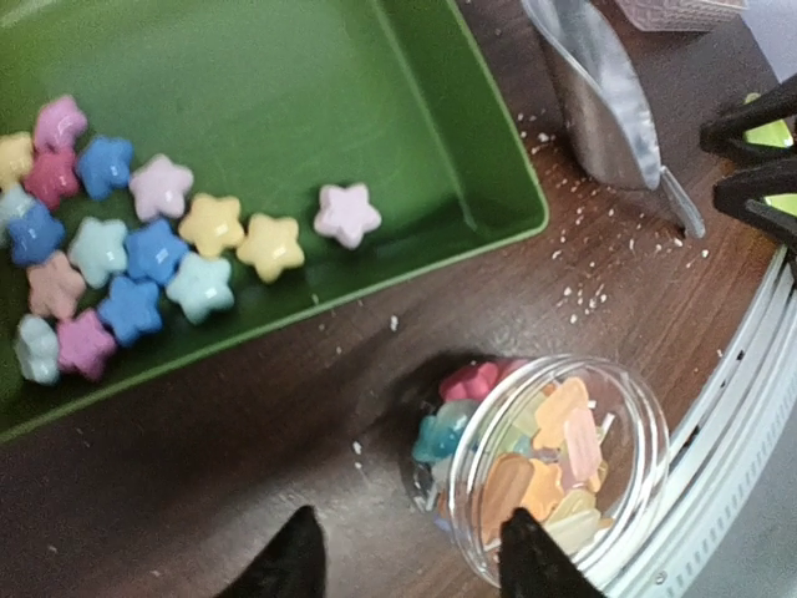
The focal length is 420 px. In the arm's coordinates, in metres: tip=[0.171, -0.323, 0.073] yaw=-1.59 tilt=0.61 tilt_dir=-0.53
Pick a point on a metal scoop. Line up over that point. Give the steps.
Metal scoop: pixel (604, 105)
Going straight down, the gripper lands at: (358, 463)
Offset right in the image ~ 0.076 m
Offset up in the image ~ 0.134 m
Image right, in the arm's axes = (cos(yaw), sin(yaw)) = (cos(-1.59), sin(-1.59)) = (-0.019, -1.000)
Image up, in the arm's axes = (-sin(yaw), cos(yaw)) = (1.000, -0.019)
Move = offset right * image right + offset up * image up = 0.076 * (-0.019, -1.000) + 0.134 * (1.000, -0.019) = (0.133, -0.079) m
New position = tip + move = (0.171, -0.323) + (0.133, -0.079) = (0.304, -0.402) m
Distance to move = sqrt(0.133**2 + (-0.079)**2) = 0.155 m
Lined up before the move (within 0.02 m)? 0.155 >= 0.02, so no
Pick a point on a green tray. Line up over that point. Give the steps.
Green tray: pixel (283, 99)
Going straight down, the gripper lands at: (358, 463)
Offset right in the image ~ -0.037 m
Offset up in the image ~ 0.143 m
Image right, in the arm's axes = (cos(yaw), sin(yaw)) = (cos(-1.59), sin(-1.59)) = (-0.019, -1.000)
Image up, in the arm's axes = (-sin(yaw), cos(yaw)) = (1.000, -0.019)
Move = offset right * image right + offset up * image up = -0.037 * (-0.019, -1.000) + 0.143 * (1.000, -0.019) = (0.144, 0.034) m
New position = tip + move = (0.171, -0.323) + (0.144, 0.034) = (0.315, -0.289) m
Distance to move = sqrt(0.144**2 + 0.034**2) = 0.148 m
Lined up before the move (within 0.02 m)? 0.148 >= 0.02, so no
